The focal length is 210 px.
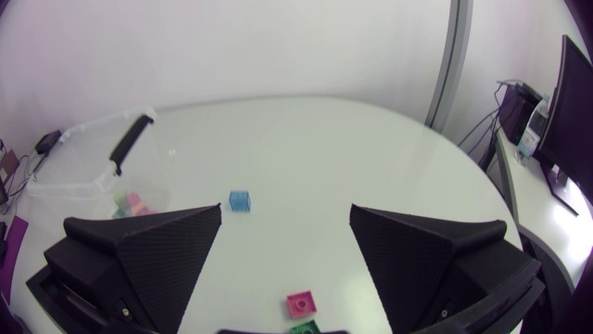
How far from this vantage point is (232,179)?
41.2cm

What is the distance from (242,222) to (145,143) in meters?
0.22

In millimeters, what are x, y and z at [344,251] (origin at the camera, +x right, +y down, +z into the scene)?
(85, 145, 290)

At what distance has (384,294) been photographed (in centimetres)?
6.5

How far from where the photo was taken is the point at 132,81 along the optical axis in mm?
578

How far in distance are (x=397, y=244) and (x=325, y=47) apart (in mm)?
670

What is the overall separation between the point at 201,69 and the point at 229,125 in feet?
0.77

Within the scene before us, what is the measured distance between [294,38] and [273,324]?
68.7cm

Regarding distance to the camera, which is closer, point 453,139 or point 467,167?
point 467,167

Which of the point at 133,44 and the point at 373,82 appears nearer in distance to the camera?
the point at 133,44

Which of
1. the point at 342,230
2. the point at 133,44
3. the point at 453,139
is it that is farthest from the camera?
the point at 453,139

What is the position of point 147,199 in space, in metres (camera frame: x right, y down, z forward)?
(-0.293, 0.091, 0.363)

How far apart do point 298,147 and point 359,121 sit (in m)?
0.22

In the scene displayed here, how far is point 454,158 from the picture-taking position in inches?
17.47

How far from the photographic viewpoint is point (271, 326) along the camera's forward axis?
0.677 ft

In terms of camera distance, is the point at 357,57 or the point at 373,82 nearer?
the point at 357,57

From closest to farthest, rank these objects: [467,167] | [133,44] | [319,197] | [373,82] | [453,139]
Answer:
1. [319,197]
2. [467,167]
3. [133,44]
4. [373,82]
5. [453,139]

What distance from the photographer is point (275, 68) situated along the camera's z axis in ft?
2.10

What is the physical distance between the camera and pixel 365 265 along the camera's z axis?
268 mm

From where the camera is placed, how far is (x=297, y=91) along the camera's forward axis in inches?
27.77

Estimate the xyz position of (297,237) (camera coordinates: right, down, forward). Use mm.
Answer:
(15, 128, 314)

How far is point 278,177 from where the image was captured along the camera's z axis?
415 mm

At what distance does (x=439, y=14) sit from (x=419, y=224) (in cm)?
89.9
